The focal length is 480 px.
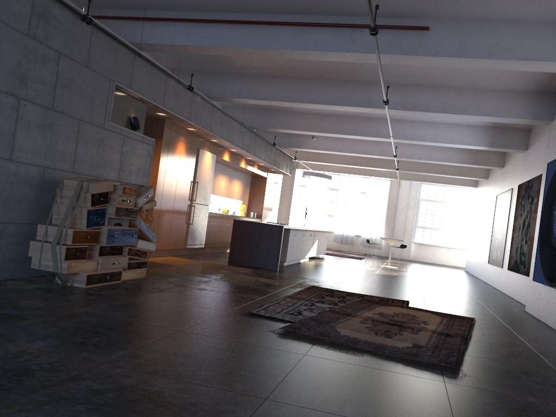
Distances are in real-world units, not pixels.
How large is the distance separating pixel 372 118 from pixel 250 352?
31.1 feet

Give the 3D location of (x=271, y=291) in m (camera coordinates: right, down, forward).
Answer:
(-0.40, 1.08, 7.15)

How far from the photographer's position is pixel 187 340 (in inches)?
153

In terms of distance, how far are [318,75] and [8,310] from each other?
698cm

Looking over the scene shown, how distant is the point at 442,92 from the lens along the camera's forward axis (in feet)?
29.9

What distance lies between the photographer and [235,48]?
700cm

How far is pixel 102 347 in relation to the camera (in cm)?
343

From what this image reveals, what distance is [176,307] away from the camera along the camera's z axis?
5.14m

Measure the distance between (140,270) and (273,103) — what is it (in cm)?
488

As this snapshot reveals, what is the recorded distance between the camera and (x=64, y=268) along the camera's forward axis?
5.32 m

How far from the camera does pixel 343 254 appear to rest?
1987 centimetres

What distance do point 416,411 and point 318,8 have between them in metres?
5.37

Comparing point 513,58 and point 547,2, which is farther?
point 513,58

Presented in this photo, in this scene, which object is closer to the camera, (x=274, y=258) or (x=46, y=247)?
(x=46, y=247)

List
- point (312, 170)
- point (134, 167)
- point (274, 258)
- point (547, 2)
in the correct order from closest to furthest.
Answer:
point (547, 2)
point (134, 167)
point (274, 258)
point (312, 170)

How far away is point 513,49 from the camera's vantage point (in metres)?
6.12

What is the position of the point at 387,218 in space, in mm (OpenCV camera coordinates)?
(4311, -49, 23308)

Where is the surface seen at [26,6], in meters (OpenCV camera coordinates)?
(-2.97, -2.32, 5.24)

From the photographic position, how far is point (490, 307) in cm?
865

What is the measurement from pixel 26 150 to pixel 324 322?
3.91 m

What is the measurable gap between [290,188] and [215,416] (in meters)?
19.2

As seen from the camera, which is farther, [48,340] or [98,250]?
[98,250]

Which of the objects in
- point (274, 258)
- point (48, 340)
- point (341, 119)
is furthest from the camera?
point (341, 119)
